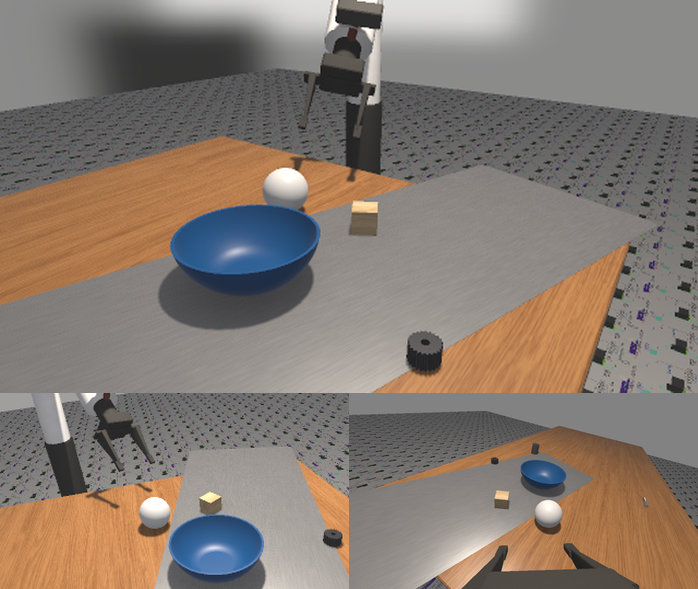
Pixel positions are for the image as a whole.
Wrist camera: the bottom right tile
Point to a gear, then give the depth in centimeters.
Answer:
(495, 460), 44.7 centimeters

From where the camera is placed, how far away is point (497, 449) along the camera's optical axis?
0.570 m

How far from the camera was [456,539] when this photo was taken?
0.224m

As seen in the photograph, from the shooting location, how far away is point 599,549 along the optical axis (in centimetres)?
24.7

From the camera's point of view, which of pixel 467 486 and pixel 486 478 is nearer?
pixel 467 486

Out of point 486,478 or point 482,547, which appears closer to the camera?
point 482,547

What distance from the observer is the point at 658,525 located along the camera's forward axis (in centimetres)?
32.3

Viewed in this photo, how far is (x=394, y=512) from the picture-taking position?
0.816 ft

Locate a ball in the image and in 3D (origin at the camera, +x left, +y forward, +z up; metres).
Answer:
[548,513], at (-0.046, 0.237, -0.042)

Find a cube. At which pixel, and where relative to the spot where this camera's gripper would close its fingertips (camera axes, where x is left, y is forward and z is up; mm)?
(501,499), offset (63, 125, 48)

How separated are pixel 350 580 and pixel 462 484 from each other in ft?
0.762

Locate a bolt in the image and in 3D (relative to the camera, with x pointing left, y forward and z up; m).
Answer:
[645, 502], at (-0.372, 0.385, -0.036)

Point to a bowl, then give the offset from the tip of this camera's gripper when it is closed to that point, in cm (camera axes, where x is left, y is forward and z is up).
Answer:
(542, 474), offset (-5.1, 27.6, 12.5)

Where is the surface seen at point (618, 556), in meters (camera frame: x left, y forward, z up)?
(-0.181, 0.240, -0.126)

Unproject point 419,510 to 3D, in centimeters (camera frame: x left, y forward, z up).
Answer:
(21.4, 26.1, -4.0)

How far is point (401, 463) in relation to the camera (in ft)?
5.073

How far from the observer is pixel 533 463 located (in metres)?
0.421

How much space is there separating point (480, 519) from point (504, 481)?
15.3 cm

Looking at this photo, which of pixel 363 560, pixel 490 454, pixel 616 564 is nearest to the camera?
pixel 363 560

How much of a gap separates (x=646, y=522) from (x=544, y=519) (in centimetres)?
29.5

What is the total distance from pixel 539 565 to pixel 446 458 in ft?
6.533

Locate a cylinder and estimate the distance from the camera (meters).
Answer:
[535, 448], 0.565 meters

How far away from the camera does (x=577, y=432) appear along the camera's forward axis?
109.9cm
